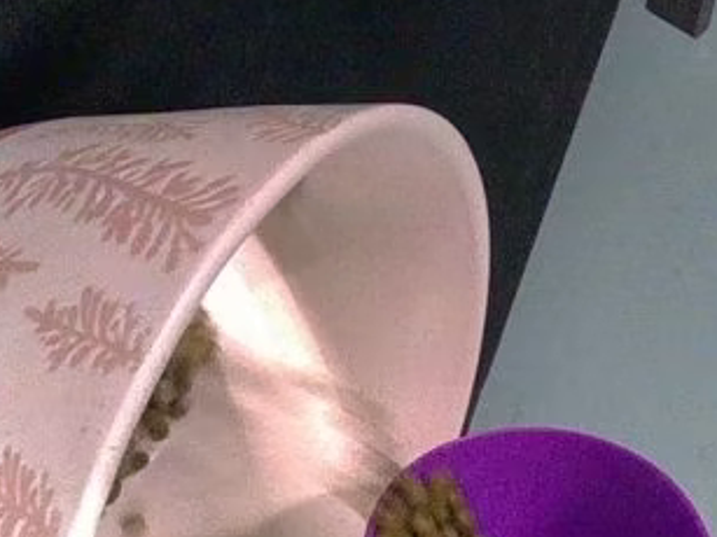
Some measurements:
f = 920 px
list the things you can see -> A patterned pale container, a purple cup or bowl, small brownish-green pieces, a black surface or cloth, a grey-blue surface and part of a dark object in the top right corner.
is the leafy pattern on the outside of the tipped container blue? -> No, the leafy pattern is pink.
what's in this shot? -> A pale container with a pink leafy pattern is tipped on its side with small brownish-green pieces in it, next to a purple cup or bowl holding more of them.
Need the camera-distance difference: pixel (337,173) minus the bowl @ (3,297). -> 0.058 m
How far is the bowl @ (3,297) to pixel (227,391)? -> 0.109 m
